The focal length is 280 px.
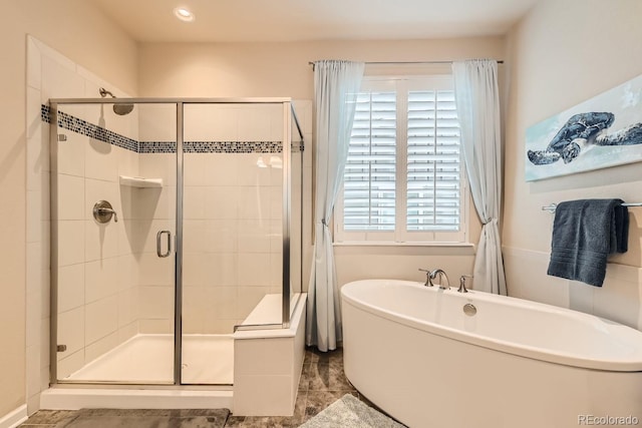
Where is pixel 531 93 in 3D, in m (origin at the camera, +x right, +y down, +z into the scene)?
(1.57, -0.90, 2.10)

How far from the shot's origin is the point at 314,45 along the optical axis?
2.50m

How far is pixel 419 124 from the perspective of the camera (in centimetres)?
249

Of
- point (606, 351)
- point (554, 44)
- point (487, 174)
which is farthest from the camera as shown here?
point (487, 174)

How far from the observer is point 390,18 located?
221 cm

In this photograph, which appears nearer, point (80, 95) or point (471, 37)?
point (80, 95)

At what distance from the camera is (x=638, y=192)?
4.47 feet

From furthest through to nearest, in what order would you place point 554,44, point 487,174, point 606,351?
point 487,174
point 554,44
point 606,351

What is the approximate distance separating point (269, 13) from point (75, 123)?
157cm

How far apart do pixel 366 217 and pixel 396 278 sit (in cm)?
60

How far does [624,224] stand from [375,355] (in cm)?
146

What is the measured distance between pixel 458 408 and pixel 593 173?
1.48 m

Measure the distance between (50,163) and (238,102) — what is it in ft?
4.00

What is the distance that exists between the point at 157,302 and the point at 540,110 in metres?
3.11

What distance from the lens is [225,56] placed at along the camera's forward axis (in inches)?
99.7

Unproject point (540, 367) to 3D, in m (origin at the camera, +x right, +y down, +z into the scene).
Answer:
(0.89, 0.62, 1.13)

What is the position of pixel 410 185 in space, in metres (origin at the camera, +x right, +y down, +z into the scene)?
(0.80, -0.25, 2.49)

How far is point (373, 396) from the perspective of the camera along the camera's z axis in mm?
1694

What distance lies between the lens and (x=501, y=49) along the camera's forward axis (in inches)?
95.5

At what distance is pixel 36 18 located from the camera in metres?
1.65

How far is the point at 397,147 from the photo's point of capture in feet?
8.20

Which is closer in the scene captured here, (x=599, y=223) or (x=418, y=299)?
(x=599, y=223)

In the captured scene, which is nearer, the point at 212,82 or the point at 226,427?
the point at 226,427
